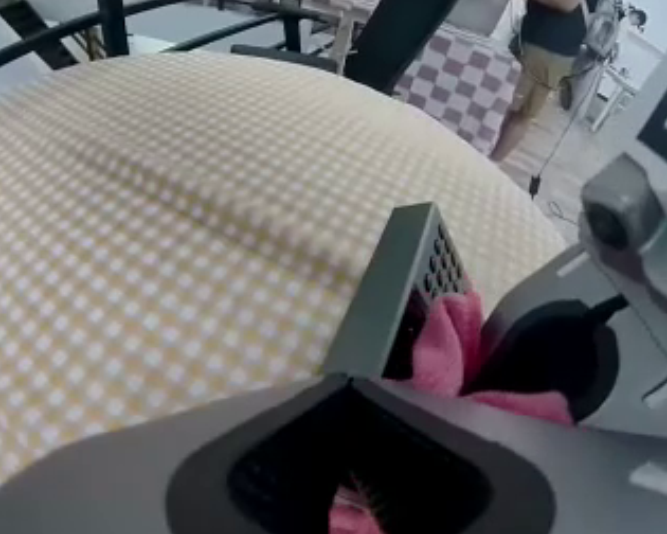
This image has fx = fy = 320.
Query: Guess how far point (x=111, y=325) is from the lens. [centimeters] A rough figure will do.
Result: Approximately 26cm
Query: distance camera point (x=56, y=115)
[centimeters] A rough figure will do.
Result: Approximately 39cm
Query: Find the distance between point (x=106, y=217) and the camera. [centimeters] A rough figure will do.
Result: Approximately 32cm
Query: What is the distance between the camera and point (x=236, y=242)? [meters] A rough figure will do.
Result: Approximately 0.34m
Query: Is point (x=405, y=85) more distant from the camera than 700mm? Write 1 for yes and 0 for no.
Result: 1
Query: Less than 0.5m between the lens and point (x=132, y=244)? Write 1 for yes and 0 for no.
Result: 1
